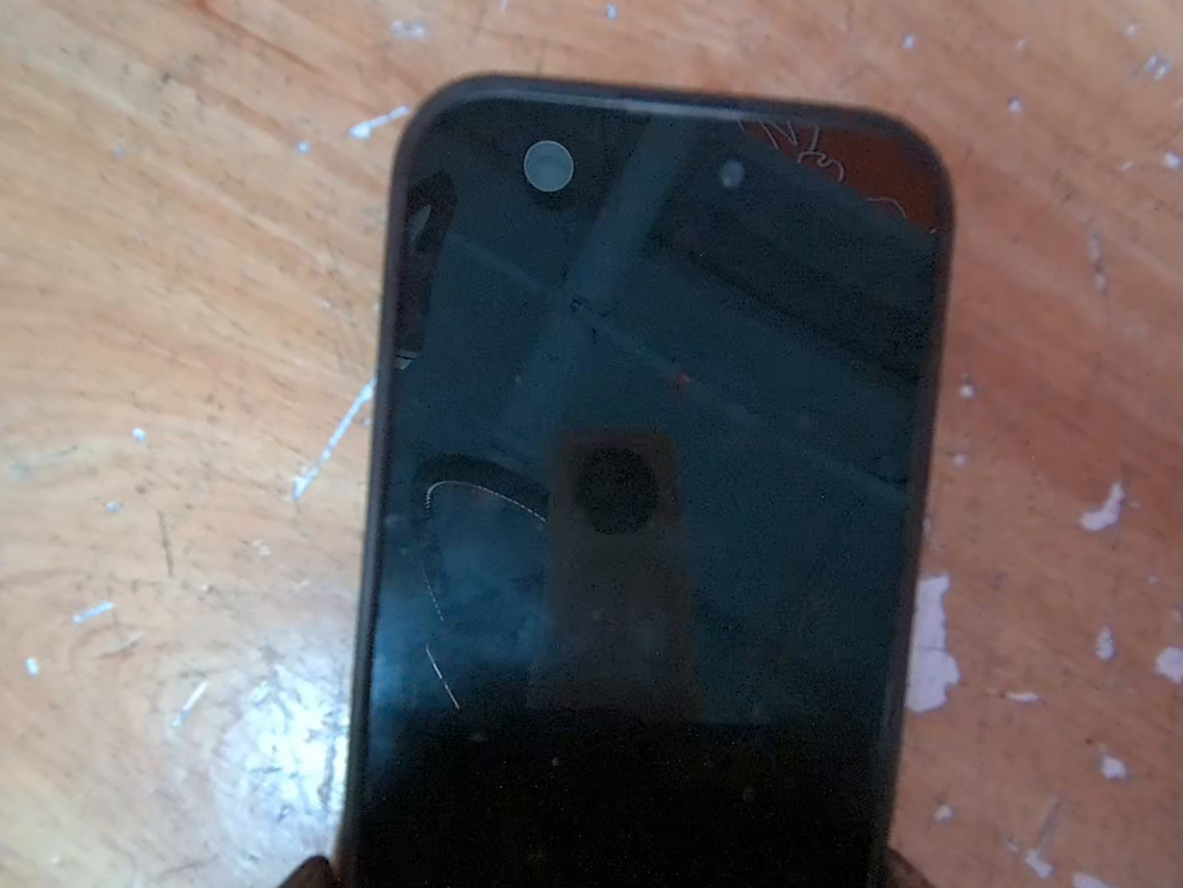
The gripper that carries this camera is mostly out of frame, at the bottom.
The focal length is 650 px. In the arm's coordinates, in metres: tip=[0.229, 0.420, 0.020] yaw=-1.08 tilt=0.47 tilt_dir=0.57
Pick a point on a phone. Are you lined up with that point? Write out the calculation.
Phone: at (670, 271)
Where the gripper would land: (594, 885)
Offset right in the image ≈ 0.011 m
Offset up in the image ≈ 0.082 m
Image right, in the arm's axes = (cos(yaw), sin(yaw)) = (cos(-1.08), sin(-1.08)) = (0.471, -0.882)
Image up, in the arm's axes = (-sin(yaw), cos(yaw)) = (0.882, 0.471)
Move = offset right × image right + offset up × image up = 0.011 × (0.471, -0.882) + 0.082 × (0.882, 0.471) = (0.078, 0.029) m
Goal = tip + move = (0.229, 0.420) + (0.078, 0.029) = (0.307, 0.449) m
Distance to move = √(0.078² + 0.029²) = 0.083 m
Lined up (within 0.02 m)? 0.083 ≥ 0.02, so no
